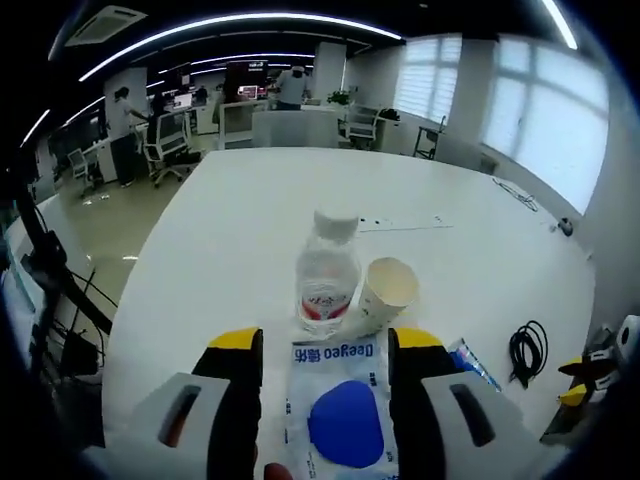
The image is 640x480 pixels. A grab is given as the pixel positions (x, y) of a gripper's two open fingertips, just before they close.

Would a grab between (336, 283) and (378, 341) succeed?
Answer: No

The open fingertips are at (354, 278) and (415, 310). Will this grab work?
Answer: Yes

